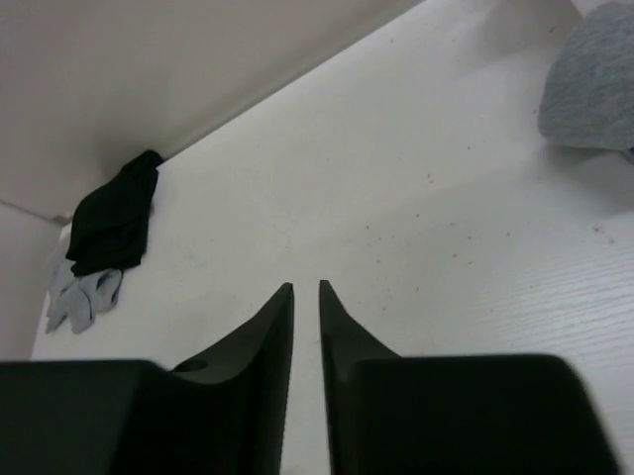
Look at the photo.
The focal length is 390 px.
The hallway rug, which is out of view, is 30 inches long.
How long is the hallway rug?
The hallway rug is 30 inches long.

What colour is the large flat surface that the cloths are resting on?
The surface is white.

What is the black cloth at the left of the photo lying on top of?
A grey cloth

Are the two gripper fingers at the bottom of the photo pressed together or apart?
They are slightly apart, with a narrow gap between their tips.

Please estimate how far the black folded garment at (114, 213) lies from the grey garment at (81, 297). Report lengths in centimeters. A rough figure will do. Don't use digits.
fifteen centimetres

